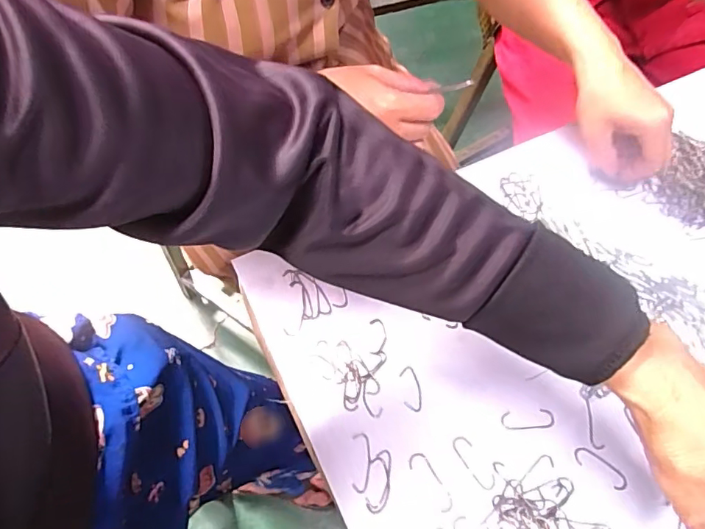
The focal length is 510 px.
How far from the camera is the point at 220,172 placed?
0.660ft

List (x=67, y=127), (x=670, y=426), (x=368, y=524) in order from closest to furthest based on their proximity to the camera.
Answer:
1. (x=67, y=127)
2. (x=670, y=426)
3. (x=368, y=524)

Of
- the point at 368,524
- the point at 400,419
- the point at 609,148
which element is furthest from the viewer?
the point at 609,148

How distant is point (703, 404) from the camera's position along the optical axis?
0.245 meters

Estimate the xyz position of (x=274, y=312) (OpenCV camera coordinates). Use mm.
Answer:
(-67, 41, 436)

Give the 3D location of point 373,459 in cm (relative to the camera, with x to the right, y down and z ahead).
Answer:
(1.6, 14.9, 39.1)

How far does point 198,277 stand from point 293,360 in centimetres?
81.0

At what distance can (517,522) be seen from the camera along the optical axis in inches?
14.88

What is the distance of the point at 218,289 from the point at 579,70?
916 millimetres

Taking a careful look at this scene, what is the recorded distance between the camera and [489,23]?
0.861 meters

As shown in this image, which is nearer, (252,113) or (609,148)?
(252,113)

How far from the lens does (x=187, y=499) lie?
0.469 meters

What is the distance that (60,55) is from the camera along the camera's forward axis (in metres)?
0.157

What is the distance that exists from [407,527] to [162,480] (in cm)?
24.0

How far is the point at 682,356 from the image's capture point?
0.253m

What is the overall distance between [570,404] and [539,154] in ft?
0.856

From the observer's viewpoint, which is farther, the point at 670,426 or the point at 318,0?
the point at 318,0

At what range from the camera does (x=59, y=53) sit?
157 mm

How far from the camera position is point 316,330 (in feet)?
1.416

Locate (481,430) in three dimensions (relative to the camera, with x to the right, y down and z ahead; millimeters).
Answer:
(102, 131, 407)

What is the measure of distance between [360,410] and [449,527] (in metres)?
0.104

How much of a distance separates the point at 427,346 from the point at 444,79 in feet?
4.468

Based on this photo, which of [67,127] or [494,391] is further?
[494,391]
